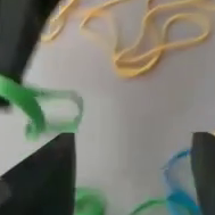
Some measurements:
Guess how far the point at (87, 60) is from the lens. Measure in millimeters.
Roughly 315 millimetres.

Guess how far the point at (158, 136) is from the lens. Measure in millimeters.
Roughly 266 millimetres.

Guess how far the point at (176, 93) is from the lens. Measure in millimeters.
Roughly 280 millimetres.

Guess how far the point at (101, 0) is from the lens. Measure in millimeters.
Roughly 345 millimetres.

